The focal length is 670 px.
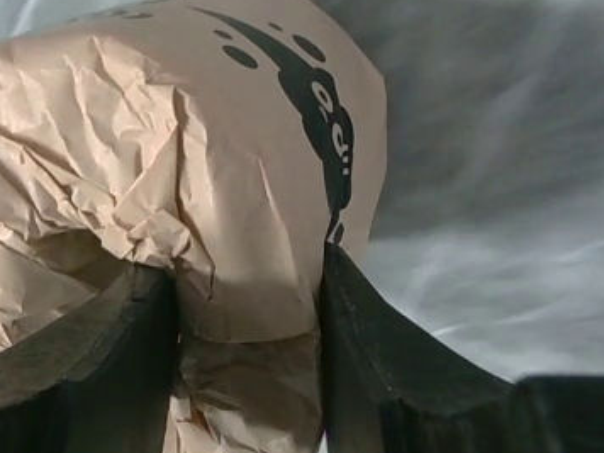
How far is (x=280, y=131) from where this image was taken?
0.12m

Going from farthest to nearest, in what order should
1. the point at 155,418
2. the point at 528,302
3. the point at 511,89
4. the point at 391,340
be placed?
the point at 528,302, the point at 511,89, the point at 155,418, the point at 391,340

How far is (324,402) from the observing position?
127mm

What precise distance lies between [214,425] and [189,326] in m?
0.02

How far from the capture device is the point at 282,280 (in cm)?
11.9

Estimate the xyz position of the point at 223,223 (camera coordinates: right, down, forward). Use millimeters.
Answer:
(-14, -1, 115)

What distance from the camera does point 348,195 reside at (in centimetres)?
15.1

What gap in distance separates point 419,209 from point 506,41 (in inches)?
2.50

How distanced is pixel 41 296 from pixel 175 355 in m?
0.03

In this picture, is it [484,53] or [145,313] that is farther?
[484,53]

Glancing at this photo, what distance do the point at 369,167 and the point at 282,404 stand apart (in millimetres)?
67

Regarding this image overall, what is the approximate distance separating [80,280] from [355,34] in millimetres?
125

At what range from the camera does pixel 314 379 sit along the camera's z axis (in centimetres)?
12.6

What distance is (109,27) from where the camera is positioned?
0.12 meters

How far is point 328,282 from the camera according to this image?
121 mm

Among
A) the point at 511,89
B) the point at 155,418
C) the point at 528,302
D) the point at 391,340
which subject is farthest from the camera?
the point at 528,302

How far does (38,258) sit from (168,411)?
0.132 ft

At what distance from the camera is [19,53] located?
0.12 m

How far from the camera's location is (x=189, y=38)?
0.12 meters

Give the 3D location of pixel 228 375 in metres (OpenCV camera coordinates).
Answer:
(-0.014, 0.028, 0.128)

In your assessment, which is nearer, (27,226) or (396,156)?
(27,226)

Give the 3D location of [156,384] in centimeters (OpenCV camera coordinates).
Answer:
(-2.5, 2.7, 11.4)

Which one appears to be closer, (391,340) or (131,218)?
(391,340)
